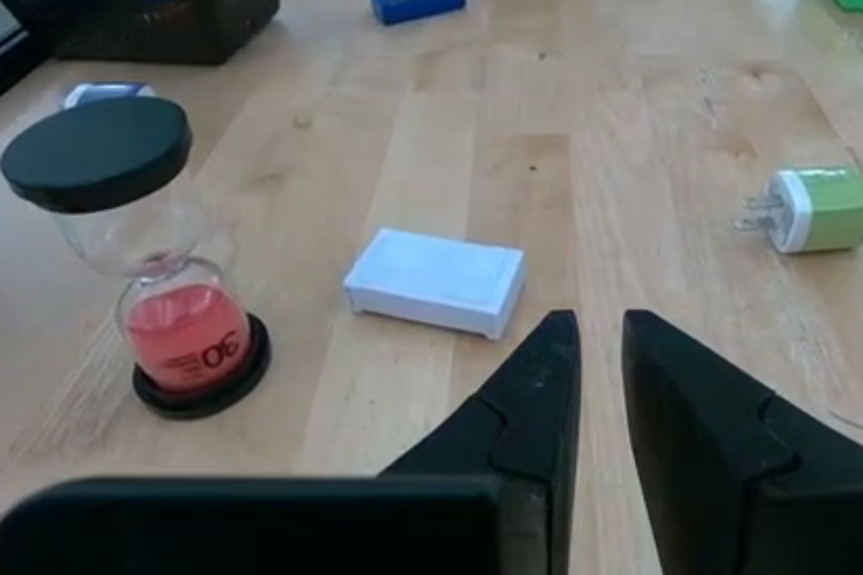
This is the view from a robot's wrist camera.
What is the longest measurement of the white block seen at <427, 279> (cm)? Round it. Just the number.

6

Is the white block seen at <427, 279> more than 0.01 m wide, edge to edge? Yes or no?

Yes

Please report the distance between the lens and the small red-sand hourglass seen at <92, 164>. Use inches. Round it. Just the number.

7

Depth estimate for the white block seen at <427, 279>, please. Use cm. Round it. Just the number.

25

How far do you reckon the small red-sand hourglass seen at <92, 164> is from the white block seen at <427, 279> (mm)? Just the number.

114

